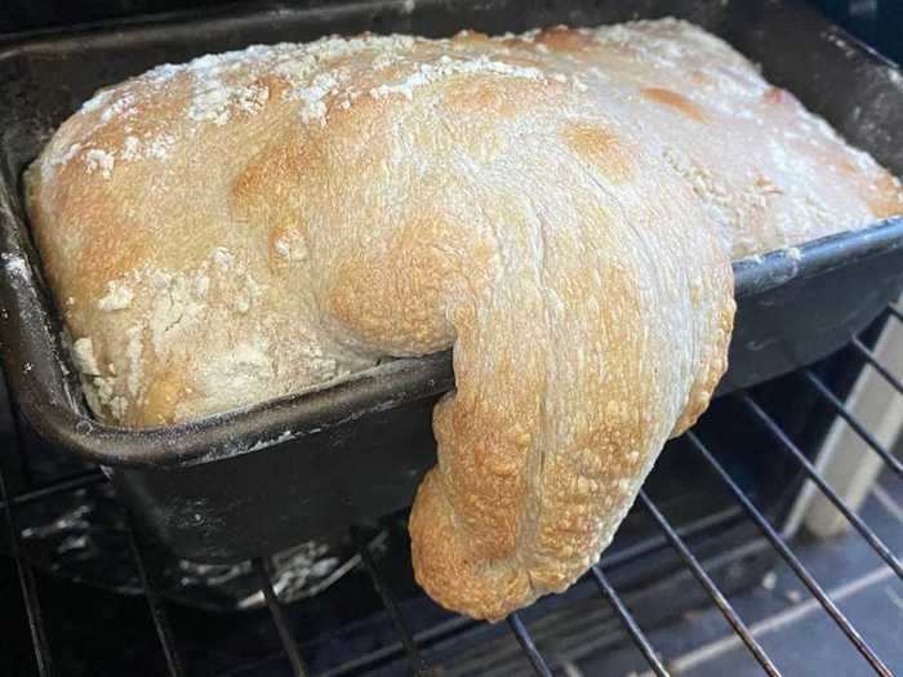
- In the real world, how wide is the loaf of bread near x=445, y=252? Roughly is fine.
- approximately 0.14 m
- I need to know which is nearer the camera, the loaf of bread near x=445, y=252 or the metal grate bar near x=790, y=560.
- the loaf of bread
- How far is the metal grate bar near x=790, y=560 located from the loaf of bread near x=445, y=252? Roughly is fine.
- approximately 0.14 m
